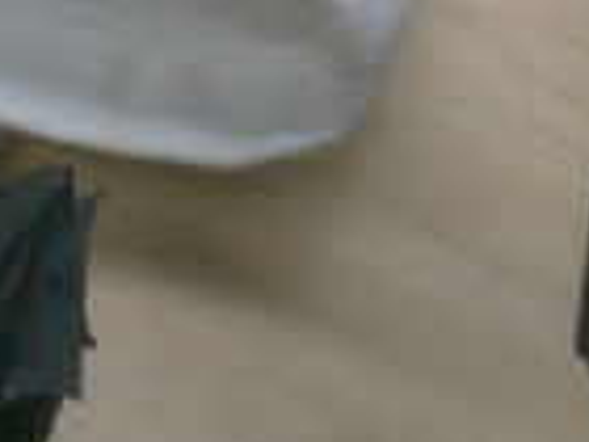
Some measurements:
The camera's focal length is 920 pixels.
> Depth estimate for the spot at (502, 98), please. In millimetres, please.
180 mm
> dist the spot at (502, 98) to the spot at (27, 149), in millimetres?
91 mm
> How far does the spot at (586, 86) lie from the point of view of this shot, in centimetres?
18.5 cm
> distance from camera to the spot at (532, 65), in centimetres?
18.5 cm
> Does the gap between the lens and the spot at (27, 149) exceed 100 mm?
yes
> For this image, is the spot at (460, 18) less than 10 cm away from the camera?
no
